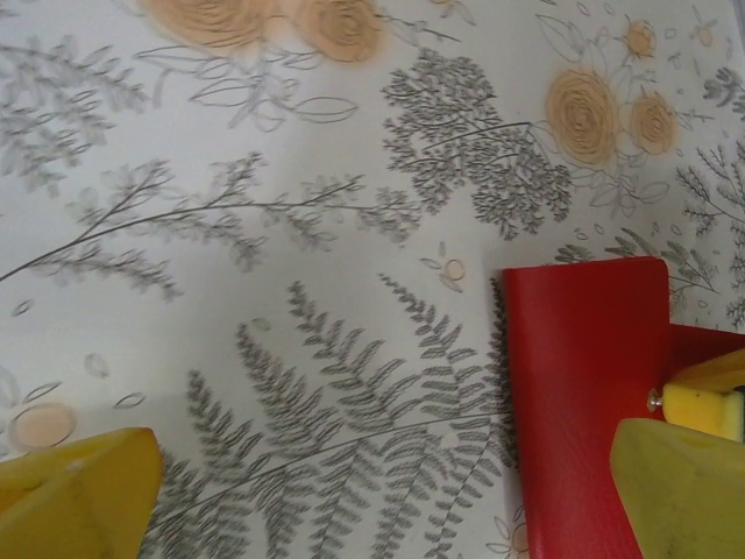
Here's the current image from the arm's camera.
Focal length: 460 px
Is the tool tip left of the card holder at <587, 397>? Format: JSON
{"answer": true}
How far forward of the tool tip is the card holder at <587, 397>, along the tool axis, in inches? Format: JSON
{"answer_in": 2.2}
